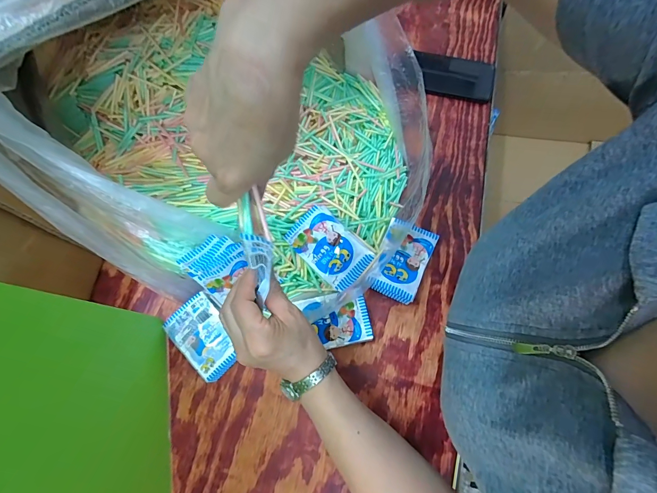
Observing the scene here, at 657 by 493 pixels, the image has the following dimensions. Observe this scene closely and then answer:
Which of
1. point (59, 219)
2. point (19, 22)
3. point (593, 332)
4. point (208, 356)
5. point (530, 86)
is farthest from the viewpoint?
point (530, 86)

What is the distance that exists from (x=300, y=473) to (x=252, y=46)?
1.540 feet

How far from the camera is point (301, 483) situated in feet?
1.401

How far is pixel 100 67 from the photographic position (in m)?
0.484

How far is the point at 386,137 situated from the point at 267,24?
39.5 cm

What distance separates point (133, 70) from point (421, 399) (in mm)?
601

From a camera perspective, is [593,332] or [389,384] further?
[389,384]

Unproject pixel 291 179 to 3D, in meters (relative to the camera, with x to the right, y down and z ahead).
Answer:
(-0.054, -0.097, 0.490)

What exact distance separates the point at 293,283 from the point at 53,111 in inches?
16.53

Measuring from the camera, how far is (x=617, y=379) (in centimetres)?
18.1

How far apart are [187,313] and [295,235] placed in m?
0.188

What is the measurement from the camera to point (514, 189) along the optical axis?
946mm

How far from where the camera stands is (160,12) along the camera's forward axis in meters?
0.490

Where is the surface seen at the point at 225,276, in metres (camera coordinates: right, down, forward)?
(-0.131, 0.038, 0.428)

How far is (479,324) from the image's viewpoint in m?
0.257

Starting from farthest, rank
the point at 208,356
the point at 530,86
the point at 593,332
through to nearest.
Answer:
the point at 530,86
the point at 208,356
the point at 593,332

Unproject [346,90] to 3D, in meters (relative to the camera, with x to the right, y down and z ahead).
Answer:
(0.029, -0.255, 0.550)

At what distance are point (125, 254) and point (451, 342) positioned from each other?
38.9cm

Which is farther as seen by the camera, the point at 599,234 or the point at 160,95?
the point at 160,95

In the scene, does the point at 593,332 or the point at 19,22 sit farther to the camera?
the point at 19,22

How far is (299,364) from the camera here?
0.308 metres

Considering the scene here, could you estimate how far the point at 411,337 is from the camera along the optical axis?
47.2 cm

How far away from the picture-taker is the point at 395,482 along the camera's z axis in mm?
300
